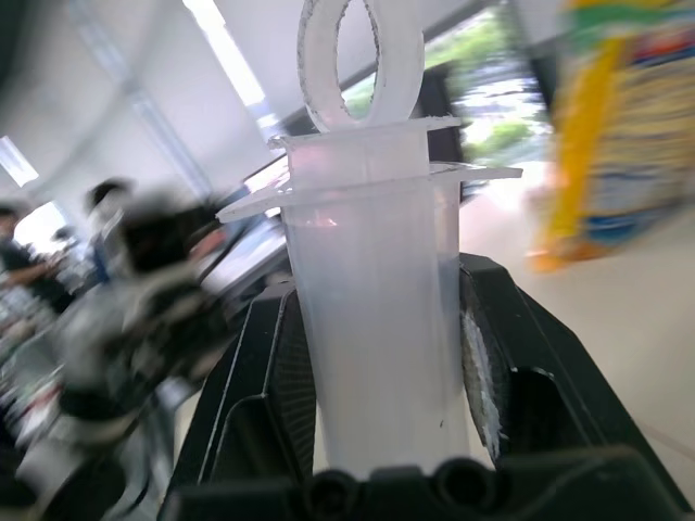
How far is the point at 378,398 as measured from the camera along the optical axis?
0.085 metres

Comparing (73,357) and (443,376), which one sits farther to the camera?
(73,357)

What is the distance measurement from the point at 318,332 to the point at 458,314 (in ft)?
0.090

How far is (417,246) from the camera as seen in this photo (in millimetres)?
76

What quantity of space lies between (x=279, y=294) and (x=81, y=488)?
36.5cm

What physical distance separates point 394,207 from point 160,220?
207 mm

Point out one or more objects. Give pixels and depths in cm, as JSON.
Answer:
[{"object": "barrel", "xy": [376, 326], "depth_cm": 8.0}]

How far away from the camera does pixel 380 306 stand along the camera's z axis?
0.258ft

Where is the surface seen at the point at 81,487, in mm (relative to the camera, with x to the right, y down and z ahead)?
(-206, 181, 337)

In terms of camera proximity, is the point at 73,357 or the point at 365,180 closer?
the point at 365,180

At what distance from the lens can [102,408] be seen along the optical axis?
330mm

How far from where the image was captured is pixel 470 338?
7.9 centimetres

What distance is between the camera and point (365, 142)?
70 mm

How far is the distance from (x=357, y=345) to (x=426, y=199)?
0.030 metres

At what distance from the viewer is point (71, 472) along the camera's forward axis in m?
0.329

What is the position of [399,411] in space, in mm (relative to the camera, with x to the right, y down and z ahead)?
(11, 30, 86)

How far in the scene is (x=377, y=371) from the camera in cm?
8.3
